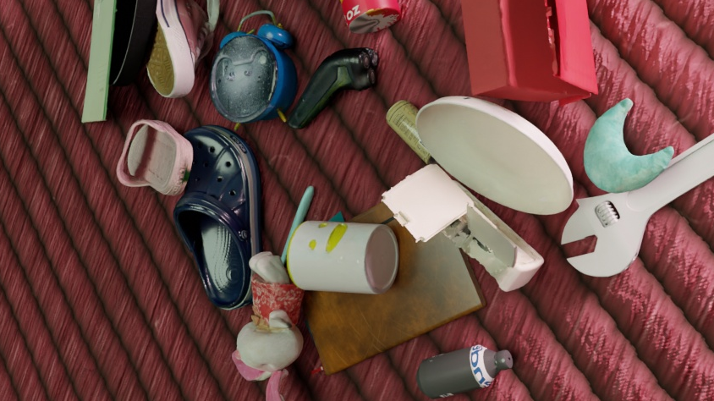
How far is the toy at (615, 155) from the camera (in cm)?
78.9
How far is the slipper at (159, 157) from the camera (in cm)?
105.7
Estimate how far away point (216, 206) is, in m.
0.98
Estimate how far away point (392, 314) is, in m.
0.94
